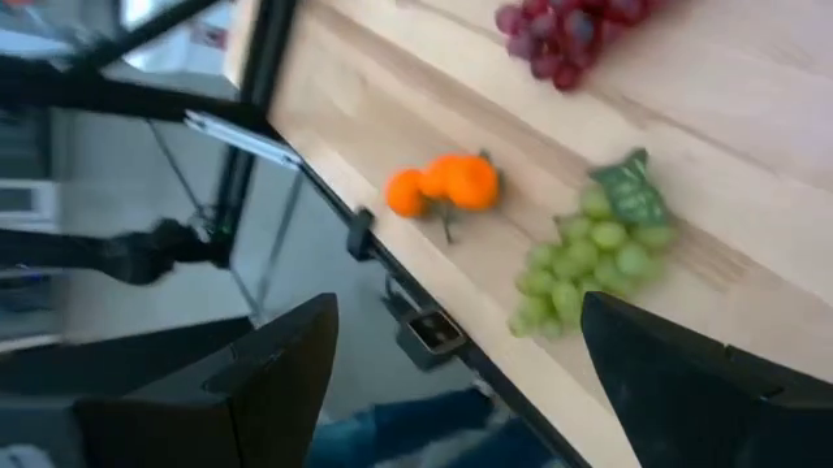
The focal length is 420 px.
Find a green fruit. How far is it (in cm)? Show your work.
Pixel: (608, 233)
Edges: (590, 235), (626, 235)
Span in the image = 626 - 590 = 36 px
True span ≈ 2.0 cm
Depth = focal length · true span / span in the image = 420 · 2.0 / 36 = 23.3 cm
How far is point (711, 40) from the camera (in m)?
0.246
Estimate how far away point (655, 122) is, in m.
0.269
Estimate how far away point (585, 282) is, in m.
0.265
